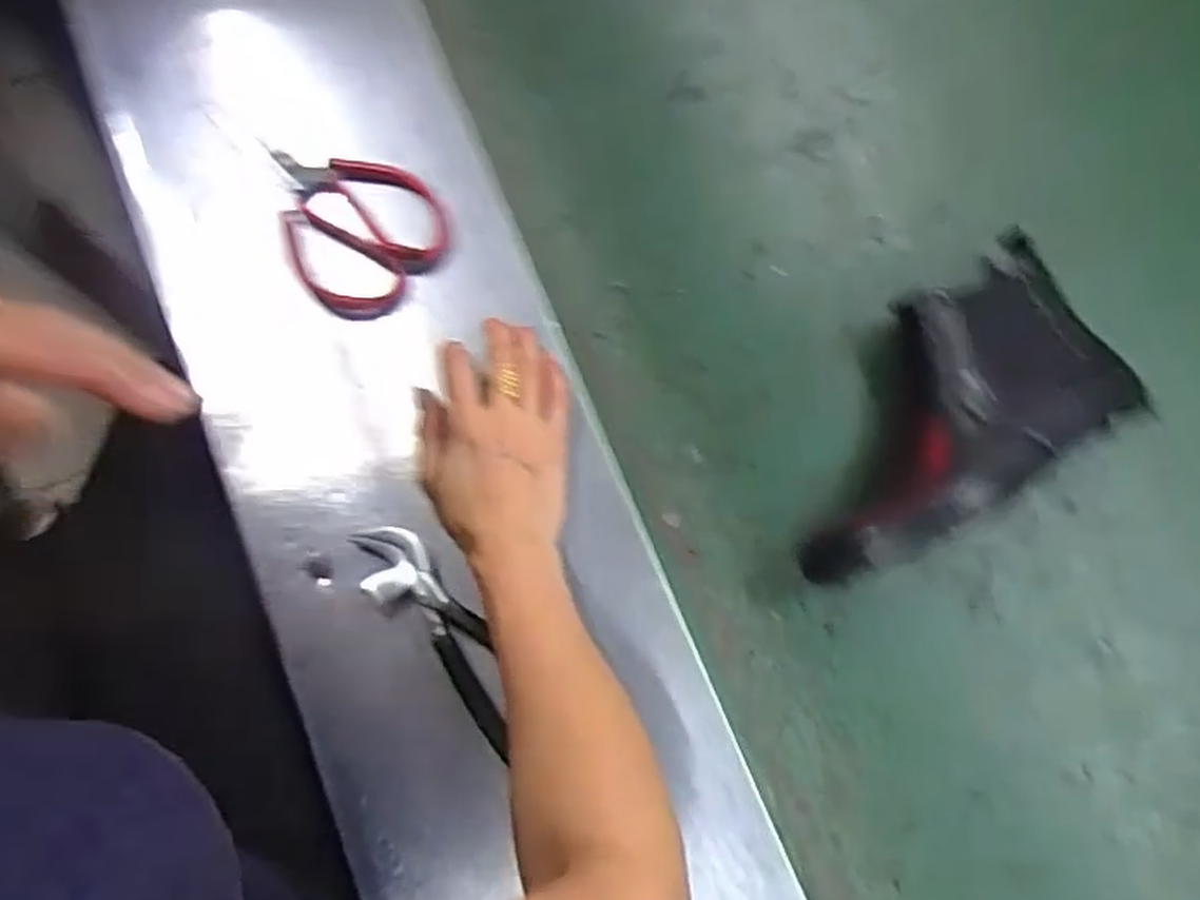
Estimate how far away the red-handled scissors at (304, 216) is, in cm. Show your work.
Edge pixels: (229, 116), (343, 319)
Real size parallel to the image plane ≈ 15.9 cm
Size in pixels = √((343 − 229)² + (319 − 116)²) = 233 px
Focal length ≈ 840 px
Depth = focal length × real size / size in pixels = 840 × 15.9 / 233 = 57.3 cm
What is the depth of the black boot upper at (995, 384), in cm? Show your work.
Edge pixels: (801, 573), (1130, 368)
Real size parallel to the image plane ≈ 25.0 cm
Size in pixels = √((1130 − 801)² + (573 − 368)²) = 388 px
Depth = focal length × real size / size in pixels = 840 × 25.0 / 388 = 54.1 cm
